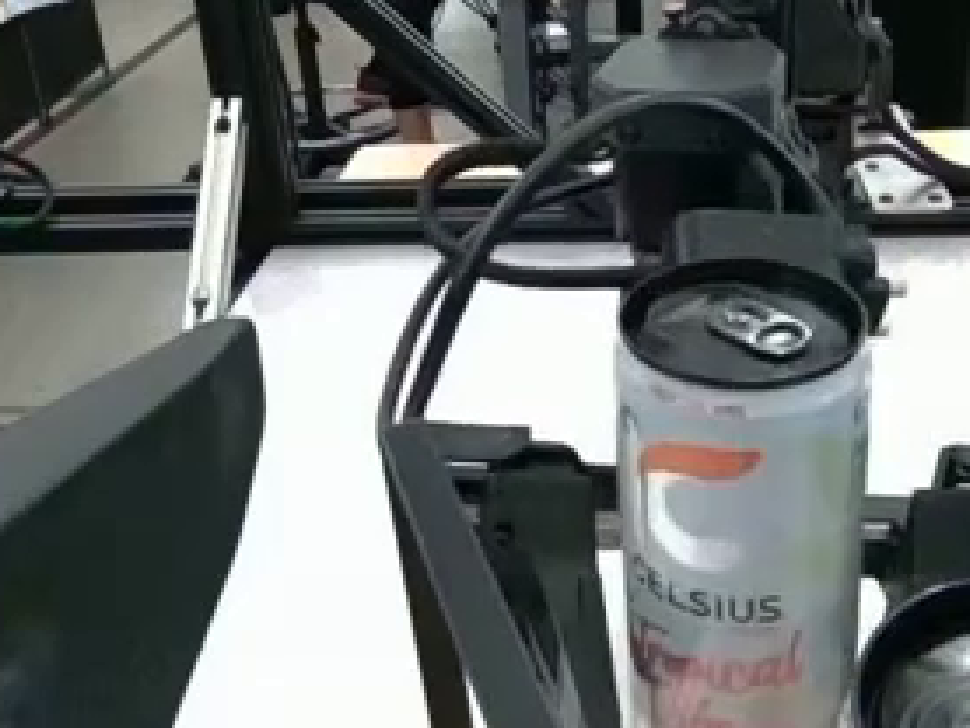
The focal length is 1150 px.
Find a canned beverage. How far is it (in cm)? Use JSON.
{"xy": [740, 330], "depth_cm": 25.2}
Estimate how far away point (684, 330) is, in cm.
25.7
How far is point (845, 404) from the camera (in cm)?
24.3
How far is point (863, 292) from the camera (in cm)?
29.6
